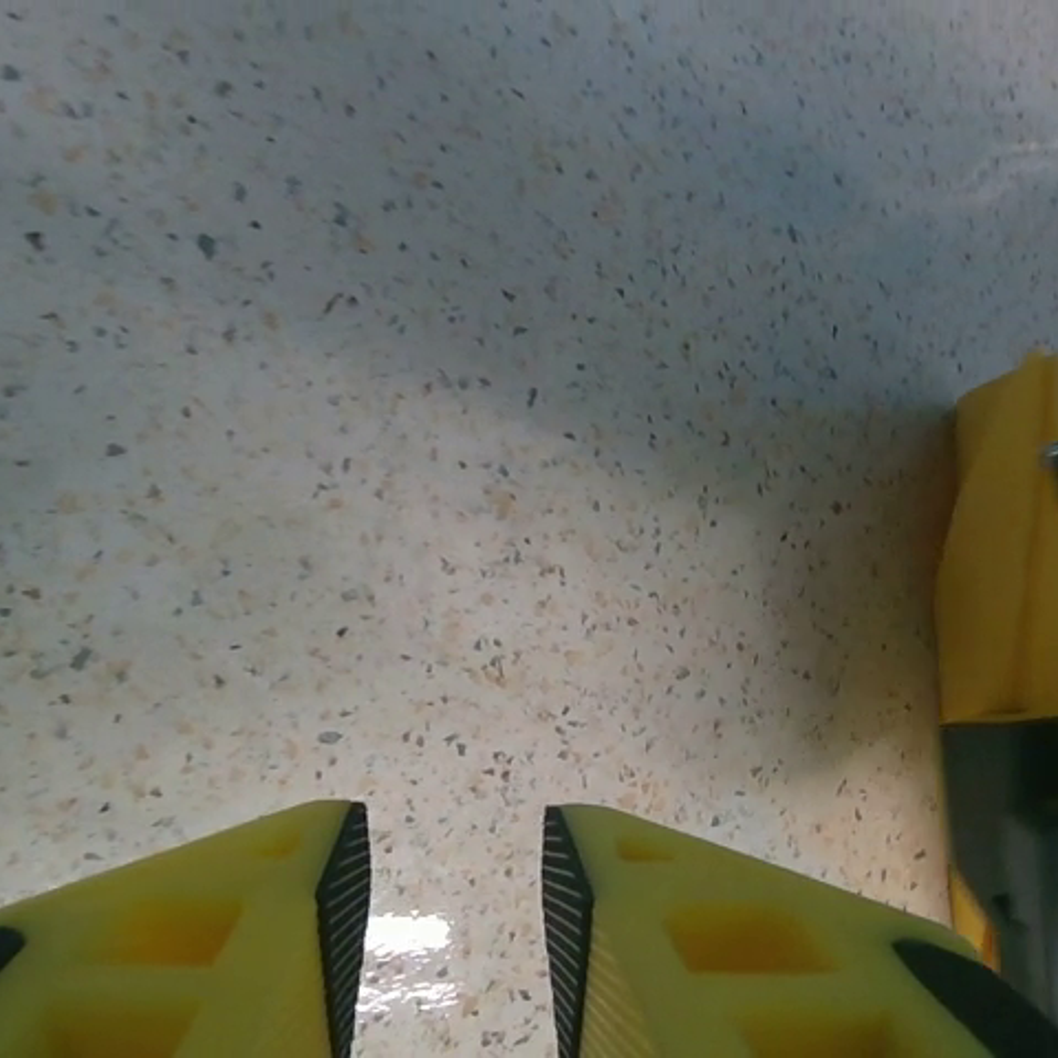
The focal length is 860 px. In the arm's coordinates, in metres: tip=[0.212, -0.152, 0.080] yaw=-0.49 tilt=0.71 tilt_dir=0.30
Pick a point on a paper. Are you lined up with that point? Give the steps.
Paper: pixel (1008, 552)
Going straight down, the gripper lands at: (252, 718)
Gap right in the picture ≈ 0.187 m
Gap up in the picture ≈ 0.030 m
Picture right, in the arm's axes = (cos(yaw), sin(yaw)) = (cos(-0.49), sin(-0.49)) = (0.882, -0.471)
Picture up, in the arm's axes = (-sin(yaw), cos(yaw)) = (0.471, 0.882)
Move = gap right × picture right + gap up × picture up = 0.187 × (0.882, -0.471) + 0.030 × (0.471, 0.882) = (0.179, -0.062) m
New position = tip + move = (0.212, -0.152) + (0.179, -0.062) = (0.391, -0.214) m
Length of the move = √(0.179² + (-0.062)²) = 0.189 m
Lined up (within 0.02 m)? 0.189 ≥ 0.02, so no
